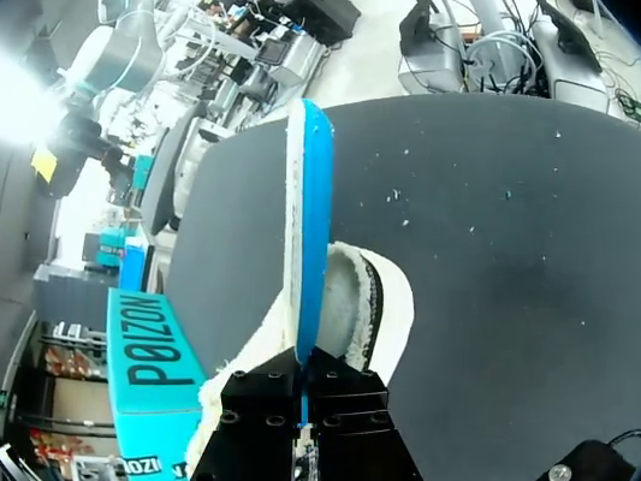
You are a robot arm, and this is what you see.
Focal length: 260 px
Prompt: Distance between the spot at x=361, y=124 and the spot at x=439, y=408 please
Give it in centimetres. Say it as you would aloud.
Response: Twenty-five centimetres.

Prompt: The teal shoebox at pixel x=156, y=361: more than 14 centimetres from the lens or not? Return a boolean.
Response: True

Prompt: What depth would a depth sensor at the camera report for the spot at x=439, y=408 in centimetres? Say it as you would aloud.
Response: Twelve centimetres.

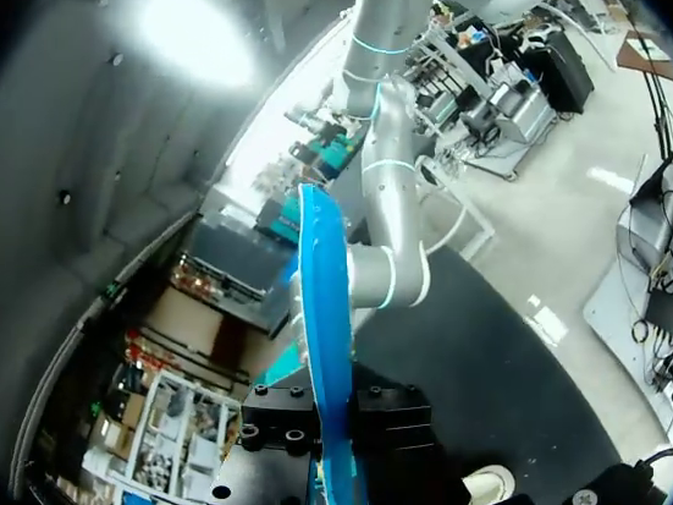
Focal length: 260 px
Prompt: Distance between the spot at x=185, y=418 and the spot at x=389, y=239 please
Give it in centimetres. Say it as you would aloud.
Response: Two hundred forty-seven centimetres.

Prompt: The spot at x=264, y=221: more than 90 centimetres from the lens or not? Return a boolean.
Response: True

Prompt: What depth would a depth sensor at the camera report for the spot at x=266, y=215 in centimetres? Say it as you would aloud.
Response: One hundred eighty-eight centimetres.

